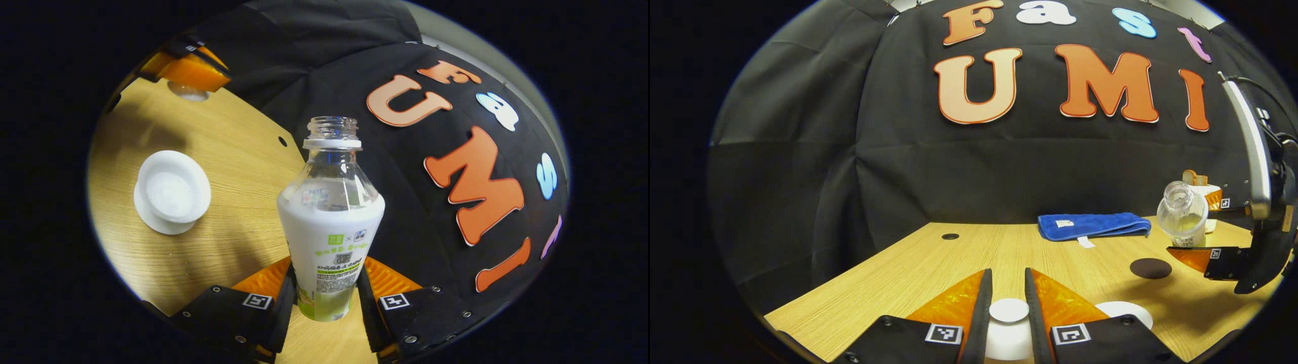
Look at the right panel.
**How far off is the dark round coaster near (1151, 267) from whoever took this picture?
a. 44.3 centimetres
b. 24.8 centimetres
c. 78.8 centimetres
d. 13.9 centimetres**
b

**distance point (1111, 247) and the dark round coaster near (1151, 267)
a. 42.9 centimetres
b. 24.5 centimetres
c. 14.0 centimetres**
c

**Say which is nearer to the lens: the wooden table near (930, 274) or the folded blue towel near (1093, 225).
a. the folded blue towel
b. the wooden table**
b

